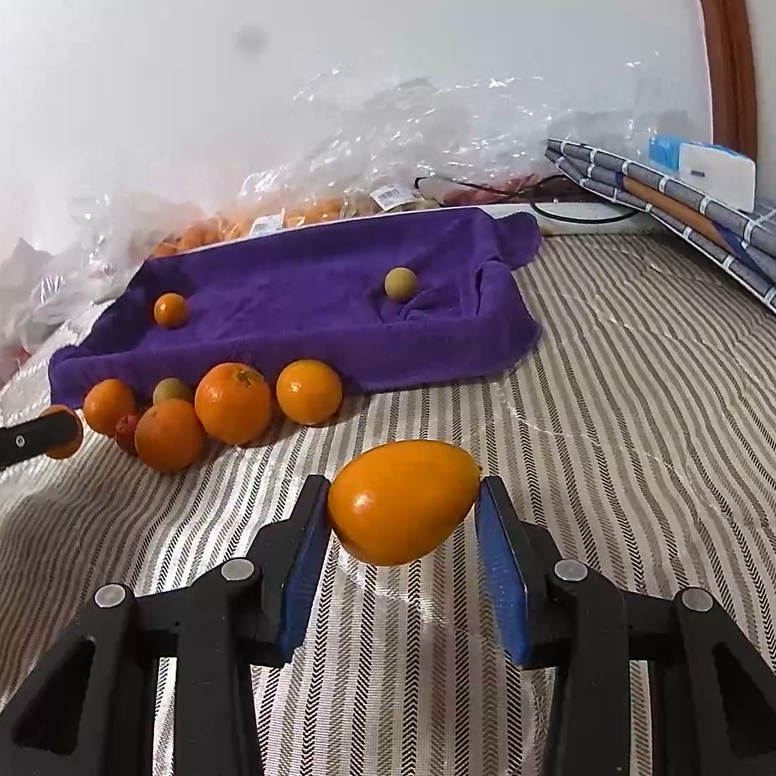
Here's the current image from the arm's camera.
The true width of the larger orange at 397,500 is 0.042 metres.
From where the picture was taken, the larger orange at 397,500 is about 0.104 metres away.
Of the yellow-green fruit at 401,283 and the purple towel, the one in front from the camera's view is the yellow-green fruit.
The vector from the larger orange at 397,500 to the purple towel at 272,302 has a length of 0.280 metres.
